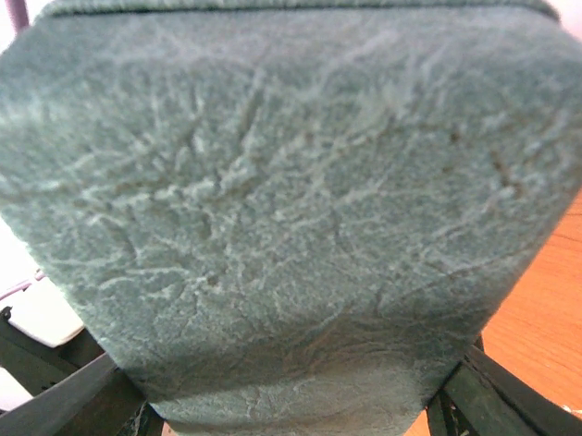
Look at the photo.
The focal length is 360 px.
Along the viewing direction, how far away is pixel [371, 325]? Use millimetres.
61
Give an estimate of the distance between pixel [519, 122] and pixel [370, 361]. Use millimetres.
50
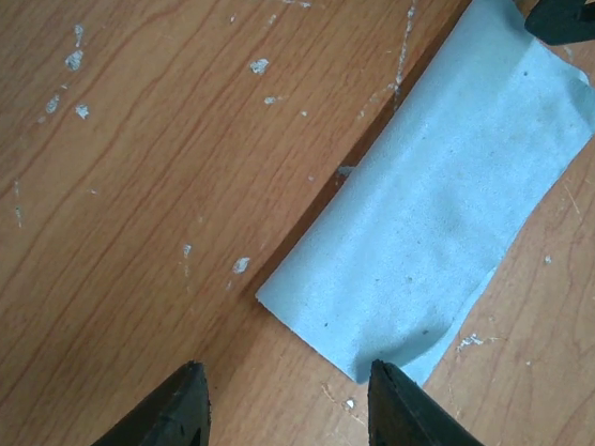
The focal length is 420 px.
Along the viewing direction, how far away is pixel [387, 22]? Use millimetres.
153
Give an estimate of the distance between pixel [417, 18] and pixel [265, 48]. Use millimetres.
58
